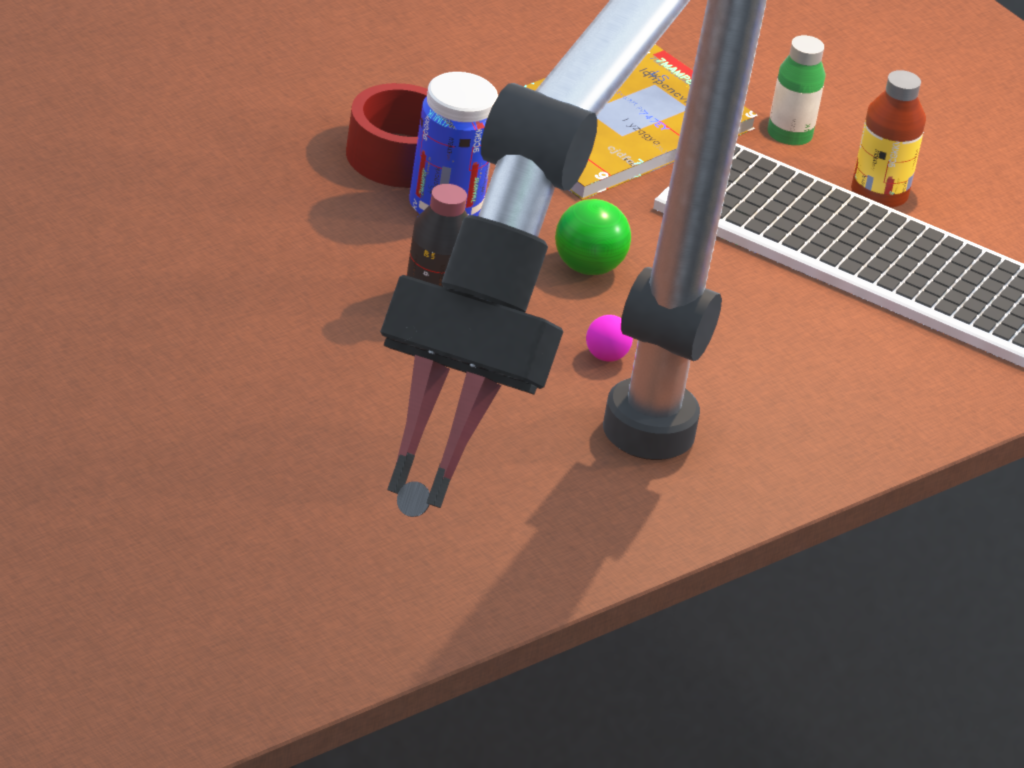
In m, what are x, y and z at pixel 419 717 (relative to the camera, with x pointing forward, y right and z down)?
(4.549, -0.094, 0.339)

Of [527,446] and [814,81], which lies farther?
[814,81]

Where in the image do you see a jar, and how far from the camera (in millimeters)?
[452,139], 3908 millimeters

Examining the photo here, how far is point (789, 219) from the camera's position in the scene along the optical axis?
4.019 metres

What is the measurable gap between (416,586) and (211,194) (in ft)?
1.803

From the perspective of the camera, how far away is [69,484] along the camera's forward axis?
360.5 centimetres

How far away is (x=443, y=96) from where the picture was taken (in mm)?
3904

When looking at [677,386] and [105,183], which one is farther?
[105,183]

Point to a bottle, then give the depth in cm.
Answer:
(890, 142), 404.1 cm

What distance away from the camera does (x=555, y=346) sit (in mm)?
3190

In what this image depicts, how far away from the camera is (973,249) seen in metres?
4.018

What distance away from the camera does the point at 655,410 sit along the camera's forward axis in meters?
3.718

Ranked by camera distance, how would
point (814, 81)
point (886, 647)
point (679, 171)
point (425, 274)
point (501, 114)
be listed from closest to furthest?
point (501, 114) → point (679, 171) → point (425, 274) → point (814, 81) → point (886, 647)

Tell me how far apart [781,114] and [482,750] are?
782 millimetres

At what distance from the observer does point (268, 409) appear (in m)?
3.719

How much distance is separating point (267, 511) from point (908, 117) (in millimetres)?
776

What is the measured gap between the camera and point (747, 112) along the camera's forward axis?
4152 millimetres

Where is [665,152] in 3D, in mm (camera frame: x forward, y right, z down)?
(4080, 140, -211)

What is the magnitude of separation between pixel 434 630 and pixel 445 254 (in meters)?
0.424
